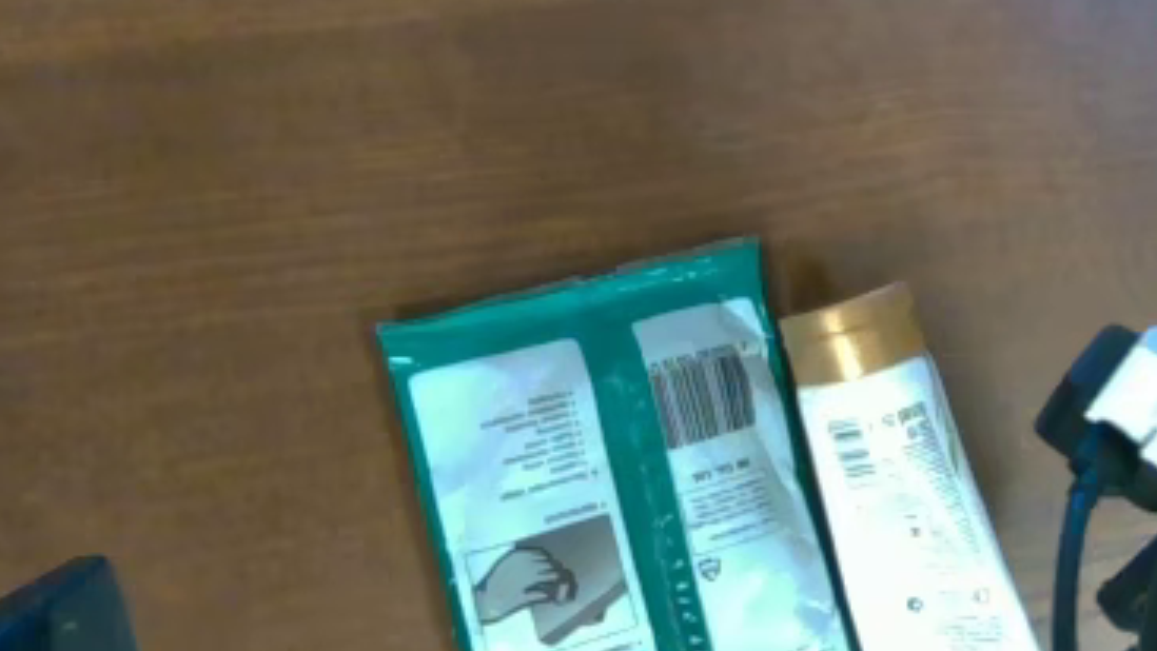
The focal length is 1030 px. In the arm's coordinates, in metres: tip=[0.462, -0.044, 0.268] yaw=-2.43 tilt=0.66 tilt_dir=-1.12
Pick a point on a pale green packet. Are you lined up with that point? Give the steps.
Pale green packet: pixel (652, 633)
Where the gripper would land if lowered vertically: (488, 480)
Offset right in the image ≈ 0.056 m
Offset up in the image ≈ -0.051 m
Image right, in the arm's axes = (cos(yaw), sin(yaw)) = (cos(-2.43), sin(-2.43)) = (-0.757, -0.653)
Image up, in the arm's axes = (-sin(yaw), cos(yaw)) = (0.653, -0.757)
Move = offset right × image right + offset up × image up = 0.056 × (-0.757, -0.653) + (-0.051) × (0.653, -0.757) = (-0.076, 0.002) m
Goal = tip + move = (0.462, -0.044) + (-0.076, 0.002) = (0.386, -0.042) m
Length of the move = √((-0.076)² + 0.002²) = 0.076 m
Lined up (within 0.02 m)? 0.076 ≥ 0.02, so no
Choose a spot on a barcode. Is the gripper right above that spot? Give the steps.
Barcode: pixel (700, 383)
Where the gripper would land if lowered vertically: (488, 480)
Offset right in the image ≈ 0.074 m
Offset up in the image ≈ 0.034 m
Image right, in the arm's axes = (cos(yaw), sin(yaw)) = (cos(-2.43), sin(-2.43)) = (-0.757, -0.653)
Image up, in the arm's axes = (-sin(yaw), cos(yaw)) = (0.653, -0.757)
Move = offset right × image right + offset up × image up = 0.074 × (-0.757, -0.653) + 0.034 × (0.653, -0.757) = (-0.034, -0.074) m
Goal = tip + move = (0.462, -0.044) + (-0.034, -0.074) = (0.428, -0.118) m
Length of the move = √((-0.034)² + (-0.074)²) = 0.081 m
Lined up (within 0.02 m)? 0.081 ≥ 0.02, so no
